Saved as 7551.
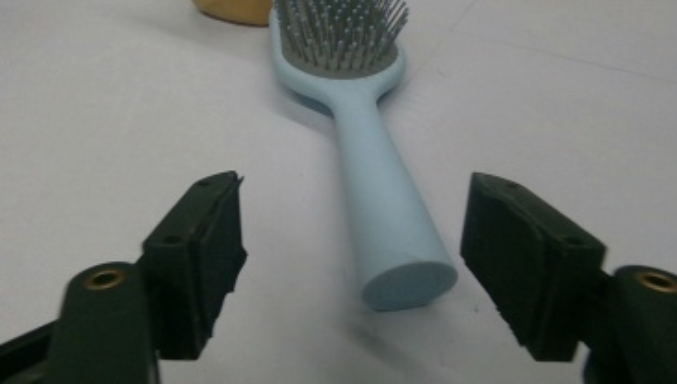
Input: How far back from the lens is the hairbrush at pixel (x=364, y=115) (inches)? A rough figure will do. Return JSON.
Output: {"answer_in": 7}
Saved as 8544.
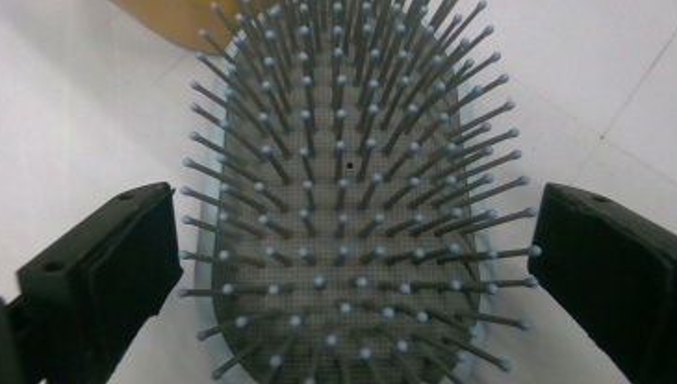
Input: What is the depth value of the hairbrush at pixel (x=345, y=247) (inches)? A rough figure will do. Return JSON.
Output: {"answer_in": 3}
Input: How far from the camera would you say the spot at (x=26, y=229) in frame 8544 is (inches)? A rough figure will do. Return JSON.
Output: {"answer_in": 4}
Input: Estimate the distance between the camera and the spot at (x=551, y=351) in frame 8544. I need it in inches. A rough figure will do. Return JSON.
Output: {"answer_in": 4}
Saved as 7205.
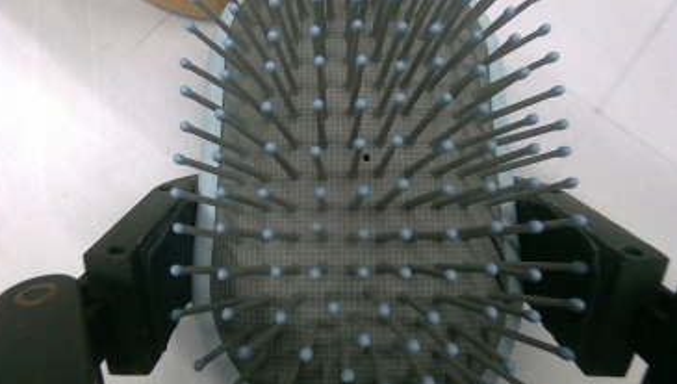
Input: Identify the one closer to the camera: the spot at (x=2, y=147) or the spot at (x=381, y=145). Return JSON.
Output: {"answer": "spot at (x=381, y=145)"}
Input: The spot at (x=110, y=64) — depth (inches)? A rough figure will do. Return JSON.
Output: {"answer_in": 5}
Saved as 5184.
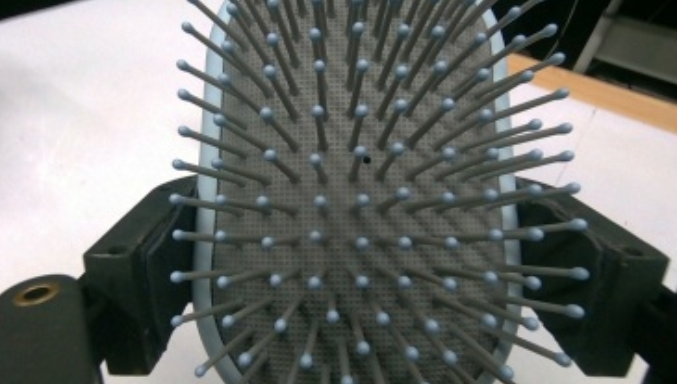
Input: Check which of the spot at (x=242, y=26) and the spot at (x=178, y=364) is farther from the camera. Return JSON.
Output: {"answer": "spot at (x=178, y=364)"}
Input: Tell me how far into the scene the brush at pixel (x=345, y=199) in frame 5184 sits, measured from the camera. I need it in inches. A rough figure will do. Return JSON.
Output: {"answer_in": 3}
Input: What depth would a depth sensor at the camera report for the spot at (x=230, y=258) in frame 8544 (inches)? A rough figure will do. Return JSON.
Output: {"answer_in": 3}
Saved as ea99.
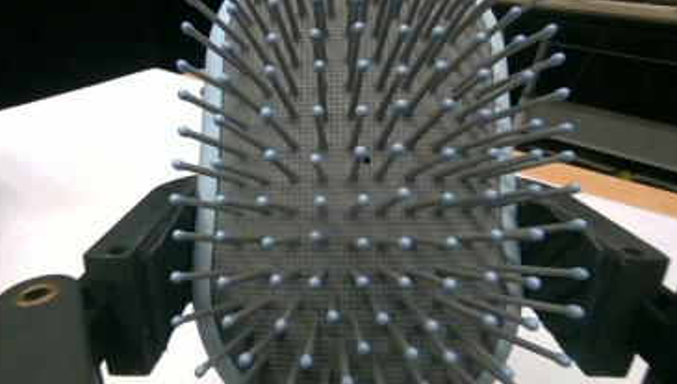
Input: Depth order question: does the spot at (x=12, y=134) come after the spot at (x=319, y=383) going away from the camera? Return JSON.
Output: {"answer": true}
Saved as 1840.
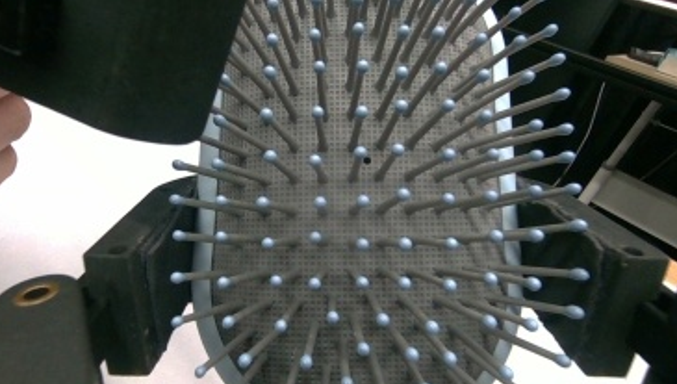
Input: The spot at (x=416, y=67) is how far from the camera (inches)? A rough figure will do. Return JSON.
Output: {"answer_in": 3}
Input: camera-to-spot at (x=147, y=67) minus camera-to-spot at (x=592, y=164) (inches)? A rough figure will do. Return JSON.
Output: {"answer_in": -56}
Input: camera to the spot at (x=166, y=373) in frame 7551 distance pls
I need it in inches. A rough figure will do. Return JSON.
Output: {"answer_in": 5}
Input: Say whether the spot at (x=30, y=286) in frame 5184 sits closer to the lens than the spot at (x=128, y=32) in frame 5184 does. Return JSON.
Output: {"answer": true}
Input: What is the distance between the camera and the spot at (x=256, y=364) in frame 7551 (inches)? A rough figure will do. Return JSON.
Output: {"answer_in": 5}
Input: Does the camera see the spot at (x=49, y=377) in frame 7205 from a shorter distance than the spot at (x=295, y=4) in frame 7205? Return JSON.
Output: {"answer": true}
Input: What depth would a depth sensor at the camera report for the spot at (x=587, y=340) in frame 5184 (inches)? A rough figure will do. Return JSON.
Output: {"answer_in": 3}
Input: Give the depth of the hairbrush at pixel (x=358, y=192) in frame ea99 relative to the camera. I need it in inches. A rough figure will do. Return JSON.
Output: {"answer_in": 3}
